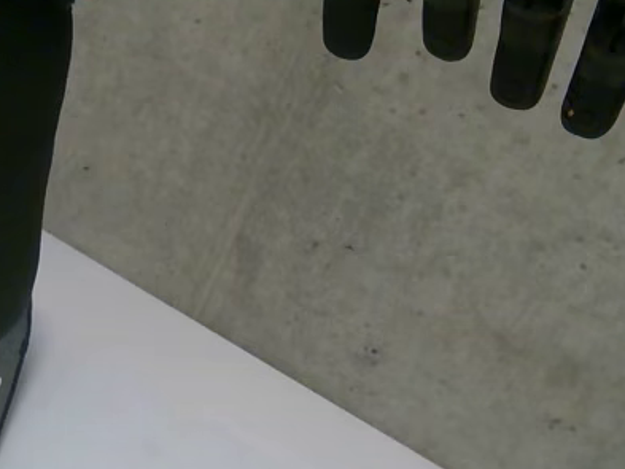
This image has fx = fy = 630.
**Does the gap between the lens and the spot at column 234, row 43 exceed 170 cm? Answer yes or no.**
no

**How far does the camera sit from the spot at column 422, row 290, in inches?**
26.3 in

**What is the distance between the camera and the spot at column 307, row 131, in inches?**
27.4 in

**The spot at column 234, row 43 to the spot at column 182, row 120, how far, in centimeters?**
10.6 cm

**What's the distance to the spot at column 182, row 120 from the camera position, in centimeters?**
74.4 cm

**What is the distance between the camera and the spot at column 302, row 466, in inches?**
22.0 in

